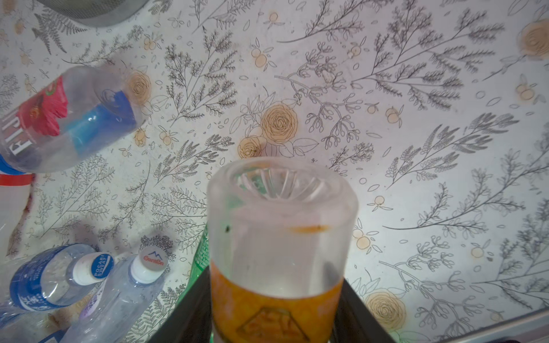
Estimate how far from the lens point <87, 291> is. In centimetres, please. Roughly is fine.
23 cm

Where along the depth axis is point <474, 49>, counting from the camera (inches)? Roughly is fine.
7 in

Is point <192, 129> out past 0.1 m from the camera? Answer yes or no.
yes

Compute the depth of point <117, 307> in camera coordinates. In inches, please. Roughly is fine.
8 in

